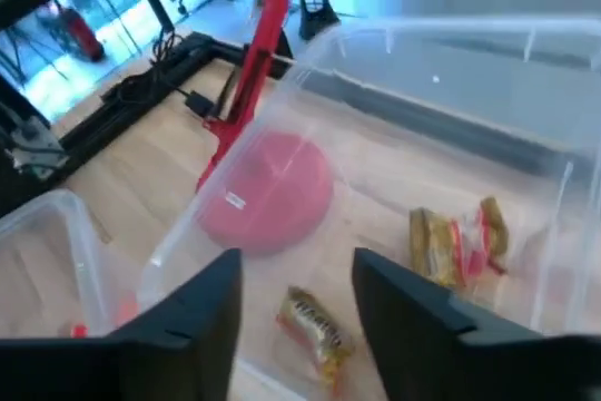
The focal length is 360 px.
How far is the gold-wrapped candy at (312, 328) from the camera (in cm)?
27.7
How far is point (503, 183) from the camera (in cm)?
31.6
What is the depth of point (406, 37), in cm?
25.6
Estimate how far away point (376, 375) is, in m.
0.259
